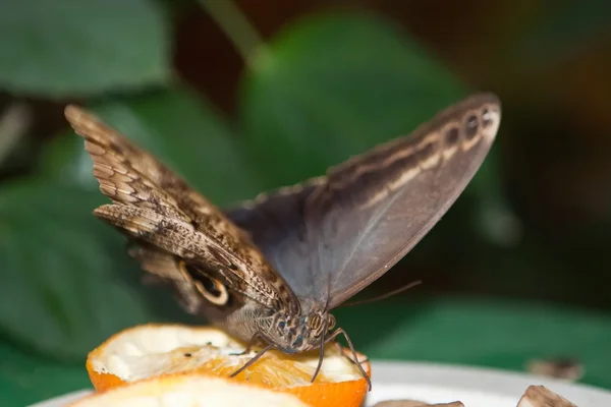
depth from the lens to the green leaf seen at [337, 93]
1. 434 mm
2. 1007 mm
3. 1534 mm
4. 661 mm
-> 1
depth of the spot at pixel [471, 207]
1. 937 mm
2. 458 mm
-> 2
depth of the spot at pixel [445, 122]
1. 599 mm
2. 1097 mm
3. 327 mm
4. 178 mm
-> 3
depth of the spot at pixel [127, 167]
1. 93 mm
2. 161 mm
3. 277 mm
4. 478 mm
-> 3
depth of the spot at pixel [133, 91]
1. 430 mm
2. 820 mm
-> 1
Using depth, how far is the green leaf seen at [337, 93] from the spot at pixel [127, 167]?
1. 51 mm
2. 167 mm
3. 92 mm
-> 2
